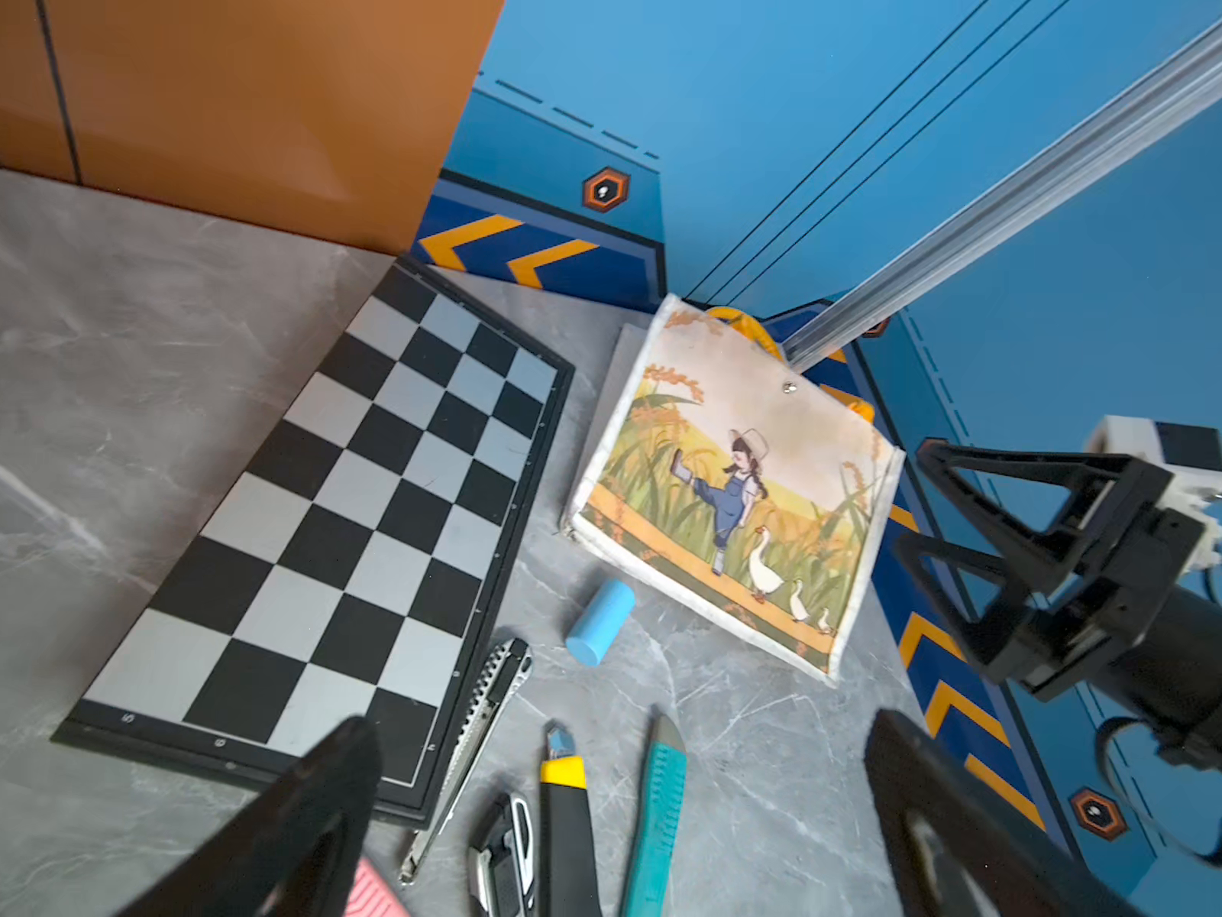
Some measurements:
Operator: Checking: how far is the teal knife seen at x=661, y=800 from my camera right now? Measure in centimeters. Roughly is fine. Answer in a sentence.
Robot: The distance from the camera to the teal knife seen at x=661, y=800 is 36 cm.
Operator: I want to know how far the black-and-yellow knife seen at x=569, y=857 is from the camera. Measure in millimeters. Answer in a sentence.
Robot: The black-and-yellow knife seen at x=569, y=857 is at a depth of 311 mm.
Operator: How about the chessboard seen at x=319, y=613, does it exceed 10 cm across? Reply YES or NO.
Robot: YES
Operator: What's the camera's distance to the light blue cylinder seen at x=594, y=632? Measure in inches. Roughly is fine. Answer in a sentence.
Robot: In this image, the depth of the light blue cylinder seen at x=594, y=632 is roughly 15 in.
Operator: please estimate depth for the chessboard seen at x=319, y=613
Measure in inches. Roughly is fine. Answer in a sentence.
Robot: The z-distance from the camera to the chessboard seen at x=319, y=613 is 10 in.
